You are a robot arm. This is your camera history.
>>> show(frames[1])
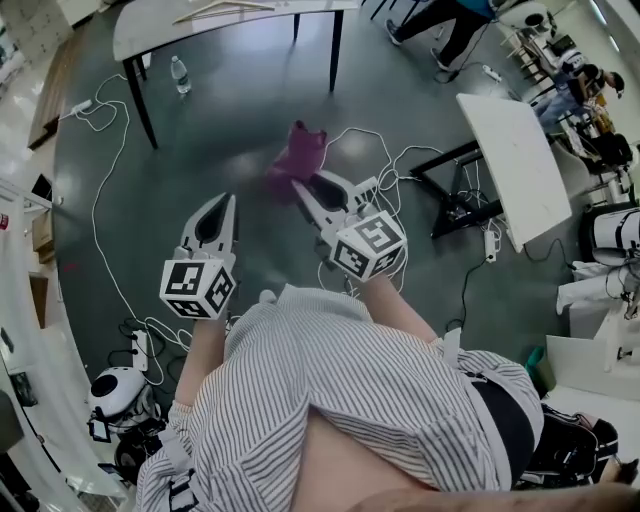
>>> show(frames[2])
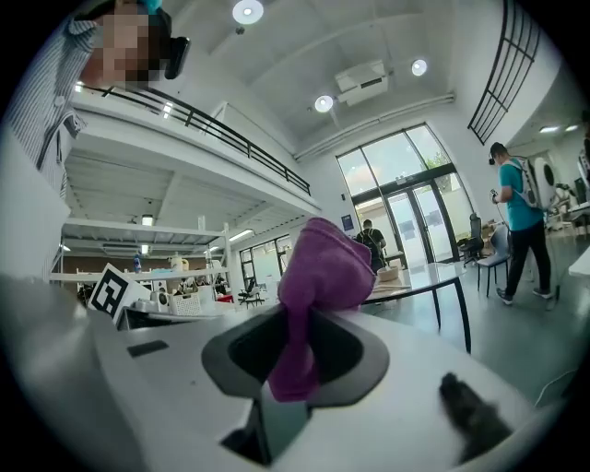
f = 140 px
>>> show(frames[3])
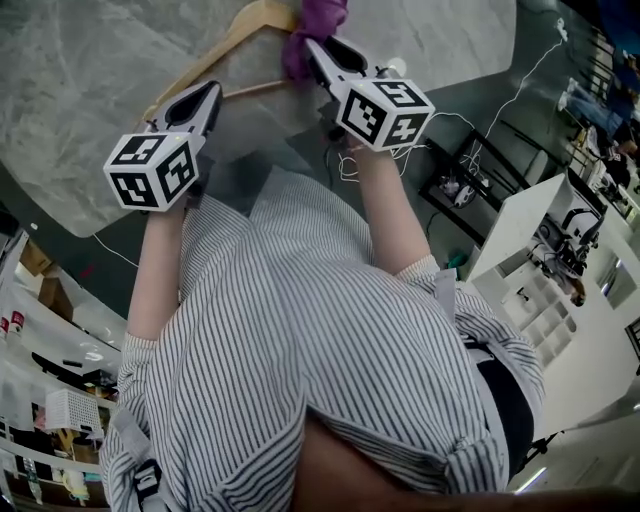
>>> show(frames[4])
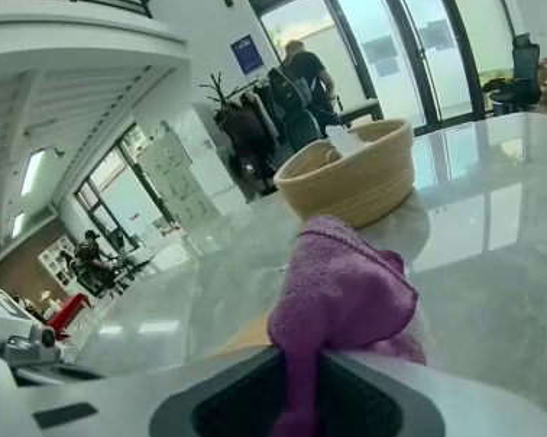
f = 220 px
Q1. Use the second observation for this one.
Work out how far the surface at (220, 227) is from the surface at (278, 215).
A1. About 1.95 metres apart.

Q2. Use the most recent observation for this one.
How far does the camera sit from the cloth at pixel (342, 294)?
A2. About 0.09 metres.

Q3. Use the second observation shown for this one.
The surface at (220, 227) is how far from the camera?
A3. 4.18 metres or so.

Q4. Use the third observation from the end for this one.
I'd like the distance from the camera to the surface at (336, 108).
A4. Somewhere near 3.66 metres.

